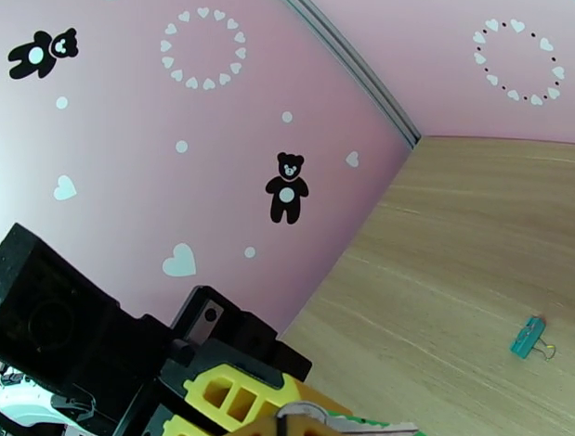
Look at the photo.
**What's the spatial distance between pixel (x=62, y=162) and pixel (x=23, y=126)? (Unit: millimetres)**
The distance is about 115 mm.

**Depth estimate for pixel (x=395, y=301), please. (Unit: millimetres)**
Maybe 625 mm.

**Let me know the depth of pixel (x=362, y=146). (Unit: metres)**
It's 0.906 m away.

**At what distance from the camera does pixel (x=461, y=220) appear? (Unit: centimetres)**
It's about 63.2 cm away.

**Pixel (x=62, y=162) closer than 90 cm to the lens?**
Yep.

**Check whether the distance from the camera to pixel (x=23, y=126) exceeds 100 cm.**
Nope.

